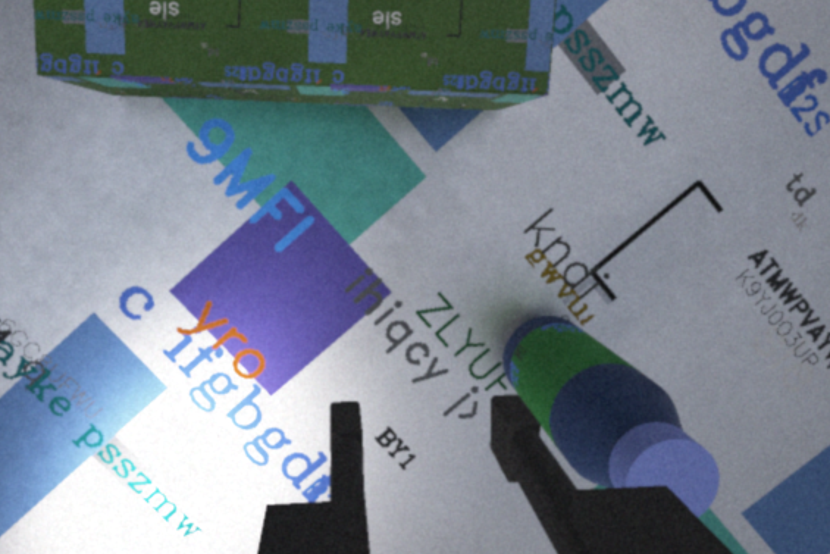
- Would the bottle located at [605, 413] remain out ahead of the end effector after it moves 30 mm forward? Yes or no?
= Yes.
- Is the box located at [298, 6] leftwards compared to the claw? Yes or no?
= Yes.
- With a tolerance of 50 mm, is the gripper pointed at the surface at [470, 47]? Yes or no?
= No.
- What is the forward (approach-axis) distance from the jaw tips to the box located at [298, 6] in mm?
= 74
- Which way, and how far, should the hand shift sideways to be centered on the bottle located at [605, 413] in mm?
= right 71
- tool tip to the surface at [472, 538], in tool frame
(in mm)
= right 49 / down 133 / forward 145
